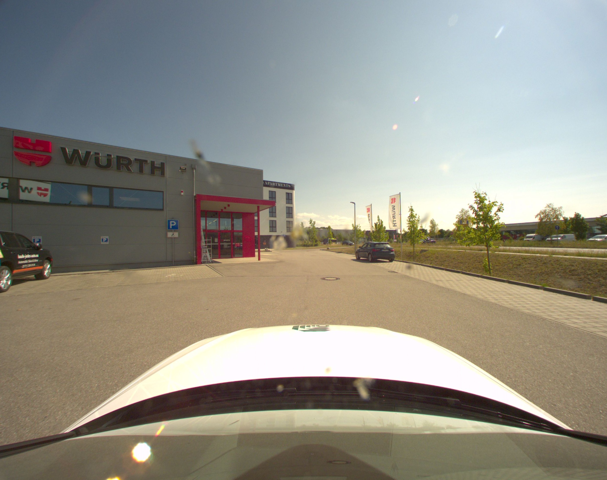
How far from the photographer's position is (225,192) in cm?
1563

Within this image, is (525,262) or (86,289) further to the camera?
(525,262)

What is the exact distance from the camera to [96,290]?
7.15 metres

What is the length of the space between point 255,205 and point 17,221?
38.0 feet

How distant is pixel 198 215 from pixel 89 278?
5800 mm

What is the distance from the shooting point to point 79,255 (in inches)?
460

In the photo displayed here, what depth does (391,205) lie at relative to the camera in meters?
26.2

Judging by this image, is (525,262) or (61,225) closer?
(61,225)

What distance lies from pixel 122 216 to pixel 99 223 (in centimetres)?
104

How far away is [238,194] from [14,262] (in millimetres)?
10599

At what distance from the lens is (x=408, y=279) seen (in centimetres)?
845

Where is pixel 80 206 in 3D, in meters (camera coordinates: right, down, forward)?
(-11.86, -1.67, 11.85)

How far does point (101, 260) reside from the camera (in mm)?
12137

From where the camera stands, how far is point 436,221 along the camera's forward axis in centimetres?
5921

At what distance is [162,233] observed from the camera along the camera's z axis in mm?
13623

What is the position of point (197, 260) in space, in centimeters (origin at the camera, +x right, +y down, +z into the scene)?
(-691, 136, 1418)

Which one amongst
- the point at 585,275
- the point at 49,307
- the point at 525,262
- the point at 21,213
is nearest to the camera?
the point at 49,307

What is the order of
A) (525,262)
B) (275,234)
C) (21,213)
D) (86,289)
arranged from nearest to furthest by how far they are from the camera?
1. (86,289)
2. (21,213)
3. (525,262)
4. (275,234)

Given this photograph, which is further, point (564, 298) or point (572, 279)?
point (572, 279)

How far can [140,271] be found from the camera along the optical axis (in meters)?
11.9

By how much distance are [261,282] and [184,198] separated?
9425mm

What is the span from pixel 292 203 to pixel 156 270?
41.6m

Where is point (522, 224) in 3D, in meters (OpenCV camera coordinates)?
(69.66, -4.56, 73.63)
